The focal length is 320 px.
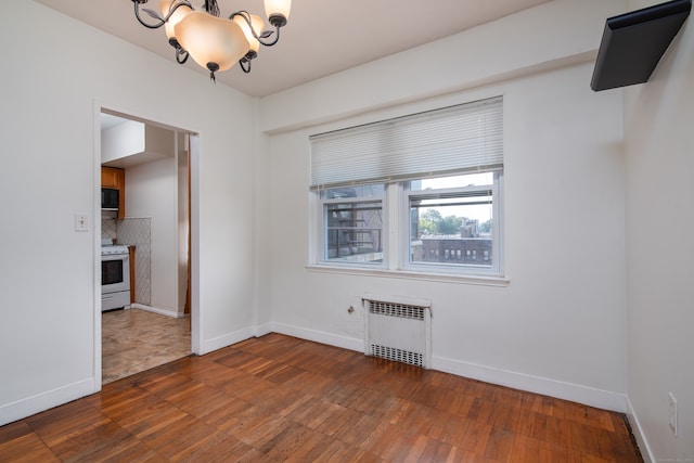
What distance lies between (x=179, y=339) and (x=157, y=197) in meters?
2.33

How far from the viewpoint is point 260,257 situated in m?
3.81

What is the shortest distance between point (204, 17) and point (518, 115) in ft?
7.22

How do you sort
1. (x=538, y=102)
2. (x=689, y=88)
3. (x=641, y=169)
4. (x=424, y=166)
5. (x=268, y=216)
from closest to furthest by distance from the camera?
(x=689, y=88) → (x=641, y=169) → (x=538, y=102) → (x=424, y=166) → (x=268, y=216)

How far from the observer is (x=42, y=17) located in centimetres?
221

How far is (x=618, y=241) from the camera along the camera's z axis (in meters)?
2.14

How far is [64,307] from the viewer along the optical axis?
2.32 meters

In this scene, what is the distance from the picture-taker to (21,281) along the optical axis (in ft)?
7.00

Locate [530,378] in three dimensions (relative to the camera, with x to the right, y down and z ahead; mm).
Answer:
(1372, 1101, 2410)

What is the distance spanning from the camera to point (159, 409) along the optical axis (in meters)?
2.23

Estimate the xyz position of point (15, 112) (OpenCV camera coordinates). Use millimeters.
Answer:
(-2164, -779, 2109)

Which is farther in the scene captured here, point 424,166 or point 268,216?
point 268,216

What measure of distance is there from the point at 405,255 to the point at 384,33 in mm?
1904

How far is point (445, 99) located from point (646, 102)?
1383 mm

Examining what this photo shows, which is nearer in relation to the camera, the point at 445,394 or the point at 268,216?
the point at 445,394

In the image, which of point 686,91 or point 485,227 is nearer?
point 686,91

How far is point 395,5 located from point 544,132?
1.41 meters

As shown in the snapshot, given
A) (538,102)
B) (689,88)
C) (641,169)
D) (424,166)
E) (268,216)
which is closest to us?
(689,88)

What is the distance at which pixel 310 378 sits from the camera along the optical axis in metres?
2.68

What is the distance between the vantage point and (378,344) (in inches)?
121

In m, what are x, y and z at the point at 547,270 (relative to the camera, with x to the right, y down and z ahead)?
(1.46, 0.29, 2.36)

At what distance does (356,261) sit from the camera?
345cm

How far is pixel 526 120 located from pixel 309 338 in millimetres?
2919
